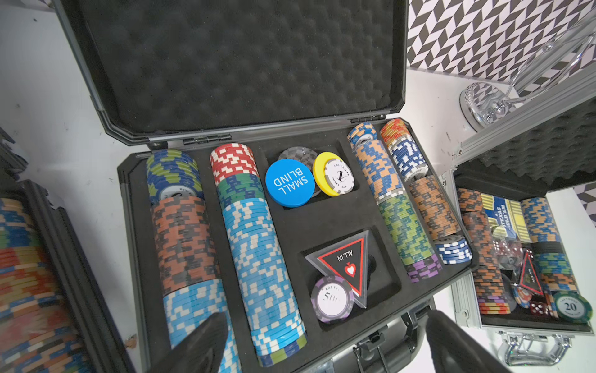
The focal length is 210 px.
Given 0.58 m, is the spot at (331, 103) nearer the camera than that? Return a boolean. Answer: true
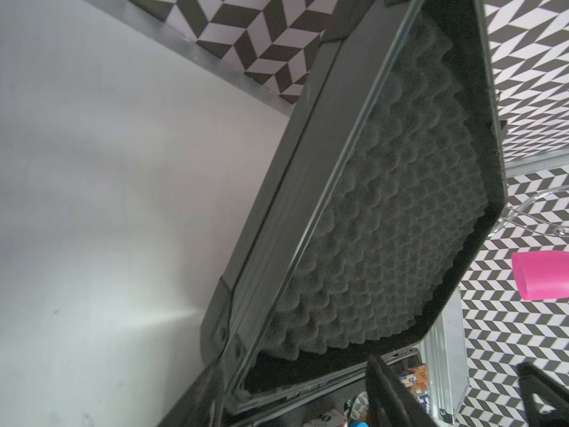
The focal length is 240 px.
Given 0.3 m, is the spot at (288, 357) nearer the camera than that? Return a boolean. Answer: true
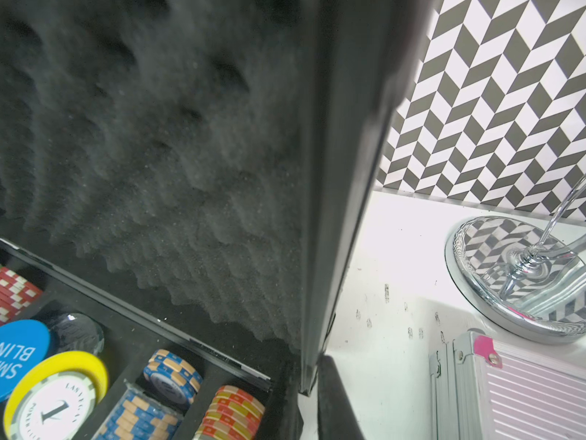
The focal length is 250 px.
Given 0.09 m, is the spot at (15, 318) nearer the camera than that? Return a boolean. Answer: false
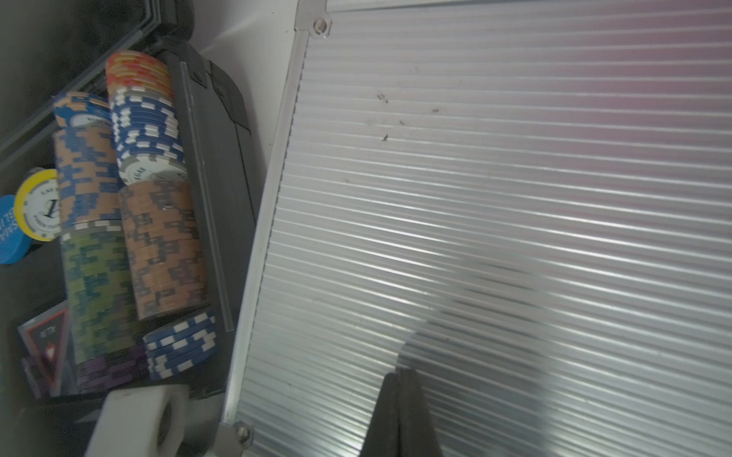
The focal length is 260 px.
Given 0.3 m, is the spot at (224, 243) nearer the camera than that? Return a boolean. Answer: true
